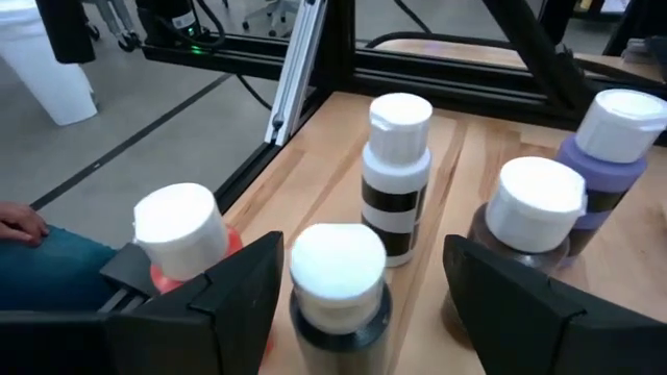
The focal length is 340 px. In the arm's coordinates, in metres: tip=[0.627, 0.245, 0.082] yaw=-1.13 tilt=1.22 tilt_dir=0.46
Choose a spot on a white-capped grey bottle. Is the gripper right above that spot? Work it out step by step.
White-capped grey bottle: pixel (338, 281)
Where the gripper would land: (366, 247)
Gap right in the image ≈ -0.009 m
Gap up in the image ≈ -0.020 m
Image right, in the arm's axes = (cos(yaw), sin(yaw)) = (cos(-1.13), sin(-1.13)) = (0.427, -0.904)
Image up, in the arm's axes = (-sin(yaw), cos(yaw)) = (0.904, 0.427)
Move = gap right * image right + gap up * image up = -0.009 * (0.427, -0.904) + (-0.020) * (0.904, 0.427) = (-0.022, 0.000) m
Goal = tip + move = (0.627, 0.245) + (-0.022, 0.000) = (0.605, 0.245) m
Distance to move = sqrt((-0.022)^2 + 0.000^2) = 0.022 m
Lined up (within 0.02 m)? 0.022 >= 0.02, so no
